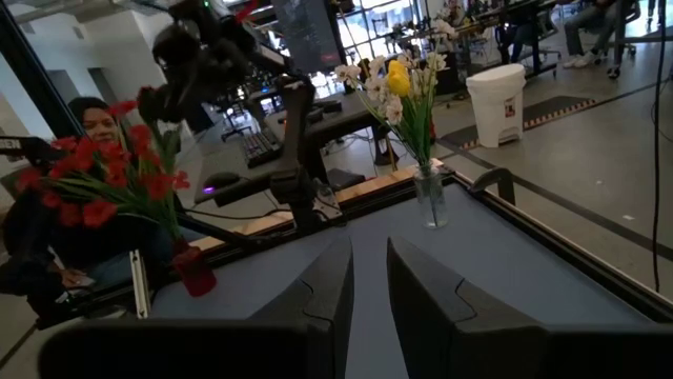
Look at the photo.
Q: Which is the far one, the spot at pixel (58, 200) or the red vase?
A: The red vase, by depth.
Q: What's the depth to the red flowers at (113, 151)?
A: About 576 millimeters.
